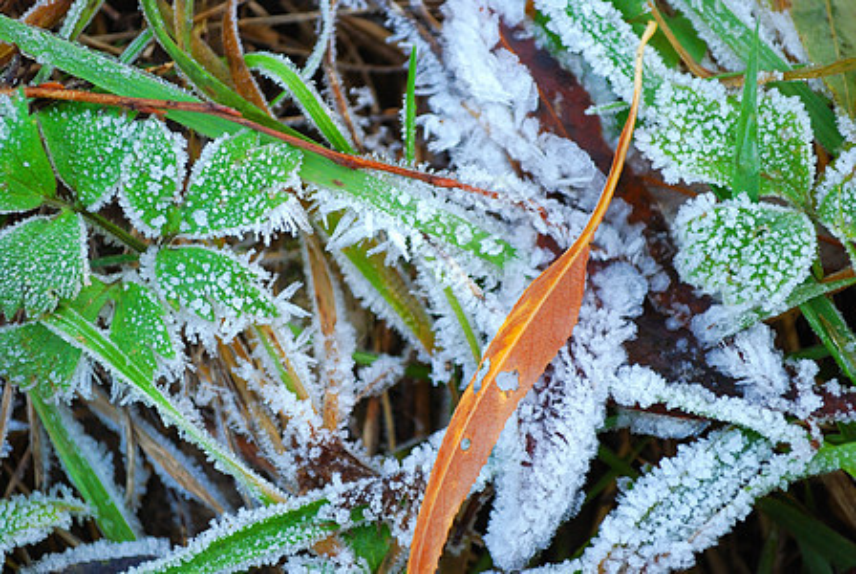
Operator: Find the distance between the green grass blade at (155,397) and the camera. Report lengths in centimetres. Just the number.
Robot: 13.7
